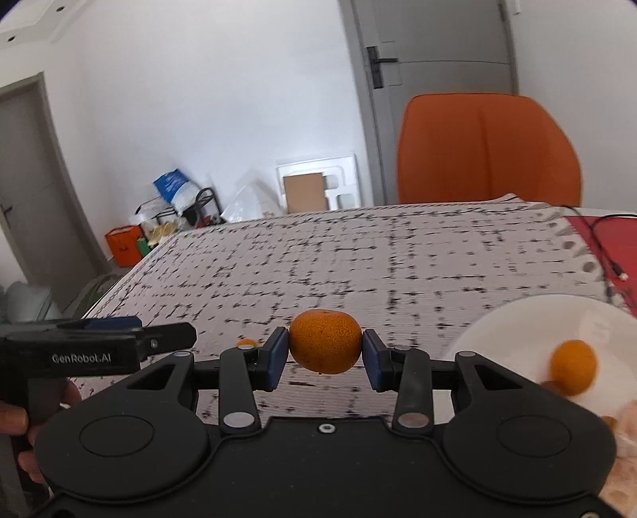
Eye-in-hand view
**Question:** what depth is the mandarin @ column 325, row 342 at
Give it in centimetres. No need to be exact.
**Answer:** 12 centimetres.

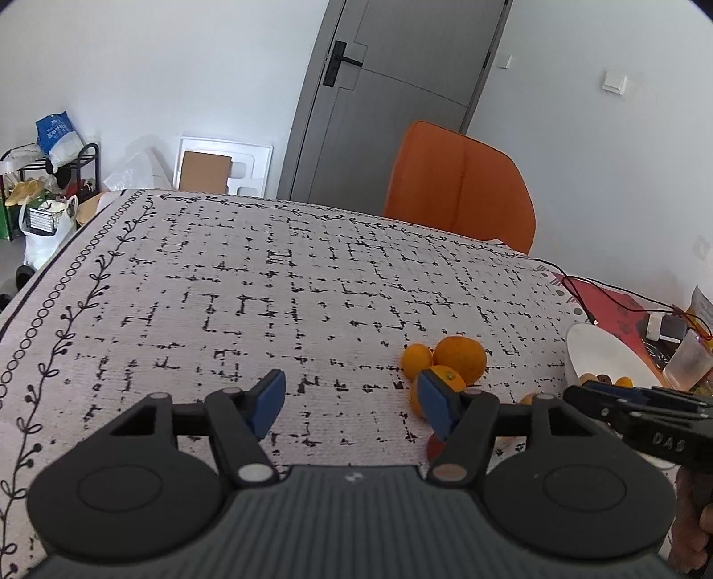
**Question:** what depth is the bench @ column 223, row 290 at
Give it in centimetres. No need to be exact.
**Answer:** 25 centimetres.

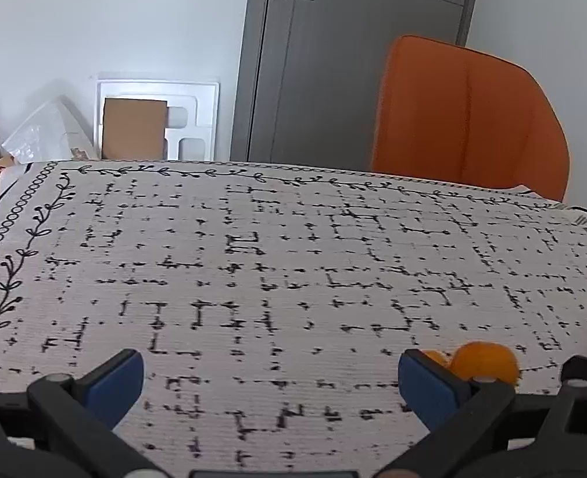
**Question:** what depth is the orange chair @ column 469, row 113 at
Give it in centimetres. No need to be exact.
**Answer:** 76 centimetres.

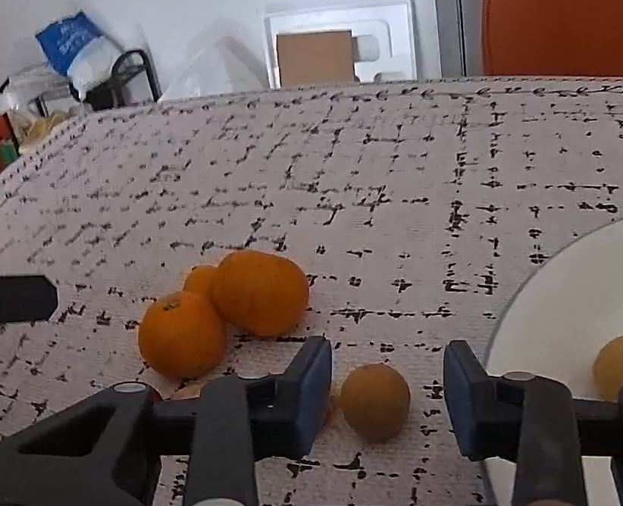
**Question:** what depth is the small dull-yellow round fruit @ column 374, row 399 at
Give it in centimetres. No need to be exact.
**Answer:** 19 centimetres.

